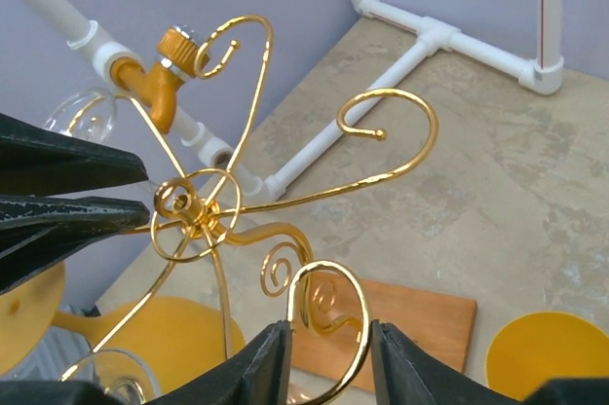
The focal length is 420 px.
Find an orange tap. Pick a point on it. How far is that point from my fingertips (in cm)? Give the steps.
Where the fingertips would meet: pixel (331, 314), depth ≈ 14.8 cm
Orange tap: pixel (155, 85), depth ≈ 34.0 cm
Forward = object depth - fingertip depth = 34.0 - 14.8 = 19.2 cm
Right of the fingertips ≈ -14.5 cm
Down from the fingertips ≈ -15.1 cm
Total distance = √(forward² + right² + down²) = √(19.2² + (-14.5)² + (-15.1)²) = 28.4 cm
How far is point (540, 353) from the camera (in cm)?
31.6
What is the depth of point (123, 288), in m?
0.69
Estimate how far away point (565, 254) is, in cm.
45.0
